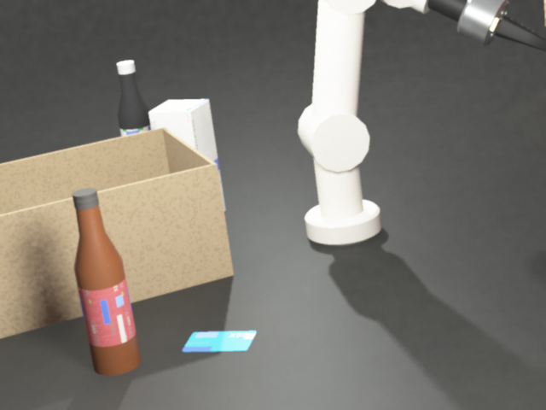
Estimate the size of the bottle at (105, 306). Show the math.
Real span ~ 23.5 cm
Edges: (83, 189), (119, 373)
Apparent span = sqrt((119 - 83)**2 + (373 - 189)**2) = 187 px
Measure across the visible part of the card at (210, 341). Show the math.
Real span ~ 8.4 cm
Edges: (187, 342), (251, 340)
Apparent span = sqrt((251 - 187)**2 + (342 - 340)**2) = 64 px
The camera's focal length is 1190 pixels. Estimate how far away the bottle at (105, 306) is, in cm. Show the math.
Depth = focal length * real span / apparent span = 1190 * 23.5 / 187 = 149.5 cm
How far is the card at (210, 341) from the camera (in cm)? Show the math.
Depth = focal length * real span / apparent span = 1190 * 8.4 / 64 = 156.2 cm
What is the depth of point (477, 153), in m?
2.123
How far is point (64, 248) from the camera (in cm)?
162.7
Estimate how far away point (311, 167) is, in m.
2.170
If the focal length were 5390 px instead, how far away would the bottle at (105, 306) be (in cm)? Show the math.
Depth = focal length * real span / apparent span = 5390 * 23.5 / 187 = 677.4 cm
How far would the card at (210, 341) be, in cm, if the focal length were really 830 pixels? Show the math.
Depth = focal length * real span / apparent span = 830 * 8.4 / 64 = 108.9 cm
